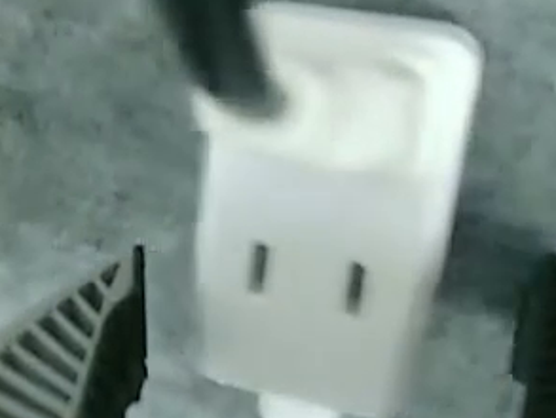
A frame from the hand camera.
* **the white rectangular plastic socket block at x=325, y=215 real width:** 3.0 centimeters
* **the white rectangular plastic socket block at x=325, y=215 z-depth:** 10.3 centimeters
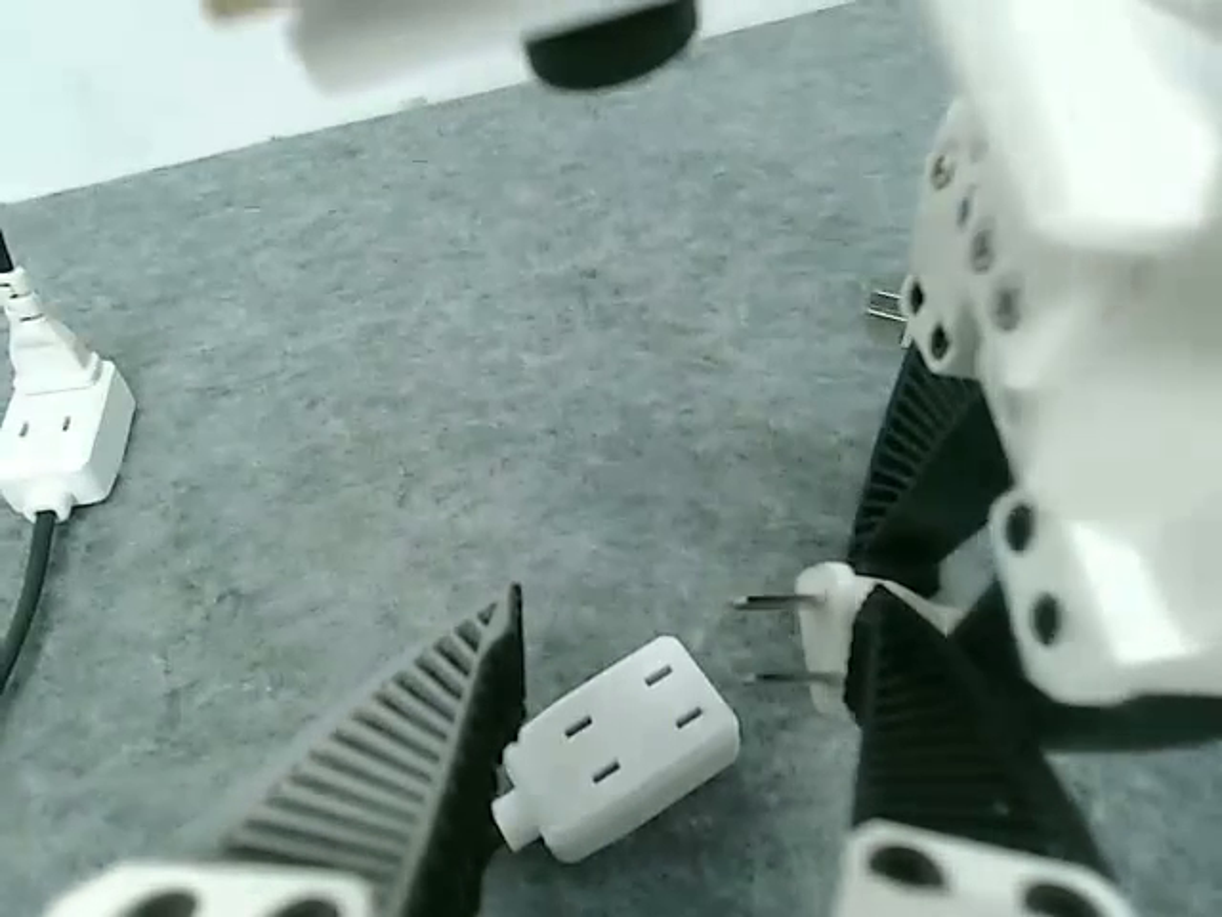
* **the plug at x=646, y=730 real width:** 2.8 centimeters
* **the plug at x=646, y=730 z-depth:** 17.1 centimeters
